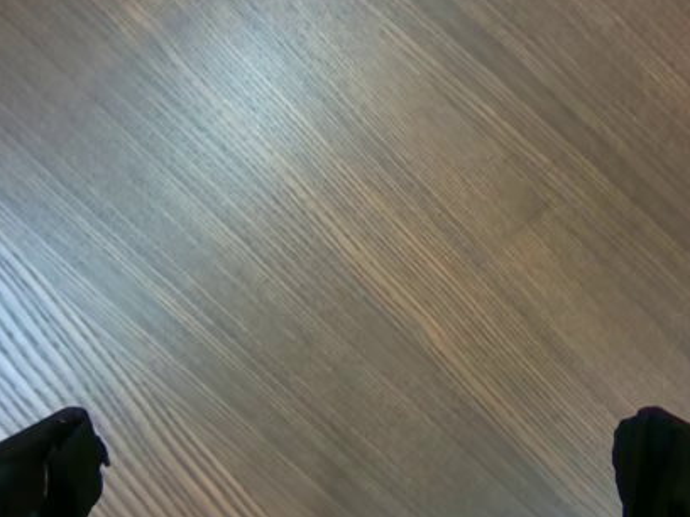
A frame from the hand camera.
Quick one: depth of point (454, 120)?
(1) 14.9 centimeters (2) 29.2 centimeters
2
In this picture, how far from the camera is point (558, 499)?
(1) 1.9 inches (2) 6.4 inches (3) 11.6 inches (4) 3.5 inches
3
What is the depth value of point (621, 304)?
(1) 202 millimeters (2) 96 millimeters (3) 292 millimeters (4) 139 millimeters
3
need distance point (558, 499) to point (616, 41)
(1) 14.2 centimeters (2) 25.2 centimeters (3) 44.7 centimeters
2
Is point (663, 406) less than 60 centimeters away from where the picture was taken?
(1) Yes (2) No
1
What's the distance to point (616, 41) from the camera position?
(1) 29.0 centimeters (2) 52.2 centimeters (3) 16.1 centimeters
1
